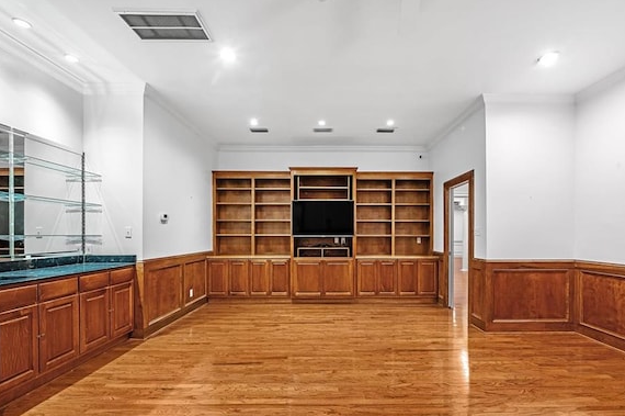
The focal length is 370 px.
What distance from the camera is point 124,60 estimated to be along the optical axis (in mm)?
3867

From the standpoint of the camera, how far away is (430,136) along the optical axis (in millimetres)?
6717

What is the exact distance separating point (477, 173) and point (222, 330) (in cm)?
401

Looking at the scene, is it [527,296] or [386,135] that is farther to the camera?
[386,135]

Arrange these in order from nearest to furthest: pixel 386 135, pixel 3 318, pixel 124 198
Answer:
pixel 3 318 < pixel 124 198 < pixel 386 135

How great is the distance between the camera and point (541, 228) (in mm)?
4683

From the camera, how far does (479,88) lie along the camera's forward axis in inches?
176

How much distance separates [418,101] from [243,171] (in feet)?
12.6

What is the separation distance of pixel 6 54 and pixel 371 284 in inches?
232

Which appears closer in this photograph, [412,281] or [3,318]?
[3,318]

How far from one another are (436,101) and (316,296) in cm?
398

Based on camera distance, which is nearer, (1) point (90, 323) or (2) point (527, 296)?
(1) point (90, 323)

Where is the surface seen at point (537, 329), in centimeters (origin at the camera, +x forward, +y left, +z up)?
(462, -287, -155)

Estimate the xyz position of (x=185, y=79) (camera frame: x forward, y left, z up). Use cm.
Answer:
(428, 143, 145)

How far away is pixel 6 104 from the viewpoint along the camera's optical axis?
359 centimetres

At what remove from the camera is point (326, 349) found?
13.4 feet

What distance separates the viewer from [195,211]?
253 inches

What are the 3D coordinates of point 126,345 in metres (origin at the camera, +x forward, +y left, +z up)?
(4.29, 2.10, -1.55)

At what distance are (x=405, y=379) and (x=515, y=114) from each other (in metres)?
3.57

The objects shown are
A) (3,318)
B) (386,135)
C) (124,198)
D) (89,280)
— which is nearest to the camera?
(3,318)

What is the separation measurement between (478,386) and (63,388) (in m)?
3.45

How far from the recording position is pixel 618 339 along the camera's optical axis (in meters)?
3.92

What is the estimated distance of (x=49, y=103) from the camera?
162 inches
